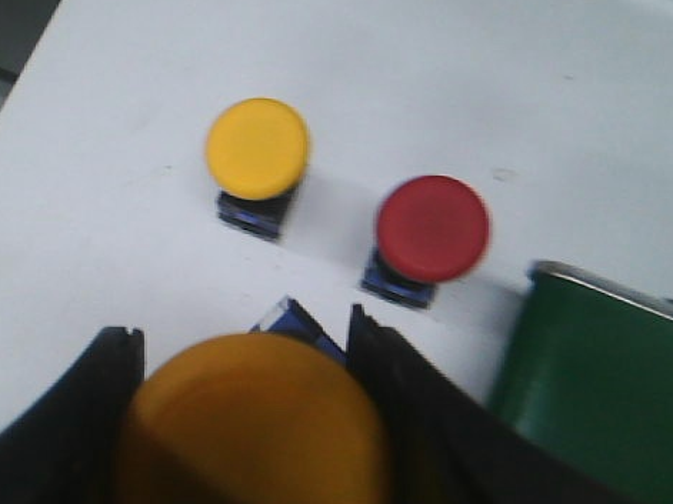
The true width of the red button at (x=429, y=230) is 37 mm.
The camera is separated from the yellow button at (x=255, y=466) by 94 mm.
